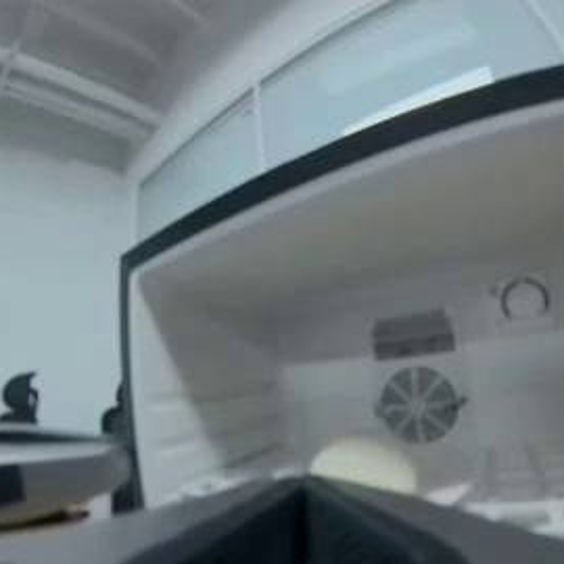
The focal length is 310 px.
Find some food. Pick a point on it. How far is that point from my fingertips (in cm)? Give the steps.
Where the fingertips would meet: at (279, 476), depth ≈ 10.7 cm
Food: at (362, 466), depth ≈ 18.9 cm
Forward = object depth - fingertip depth = 18.9 - 10.7 = 8.2 cm
Right of the fingertips ≈ 4.7 cm
Down from the fingertips ≈ 3.5 cm
Distance = √(forward² + right² + down²) = √(8.2² + 4.7² + 3.5²) = 10.1 cm
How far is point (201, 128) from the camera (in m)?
1.427
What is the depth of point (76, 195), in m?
1.705
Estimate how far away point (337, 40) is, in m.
0.965
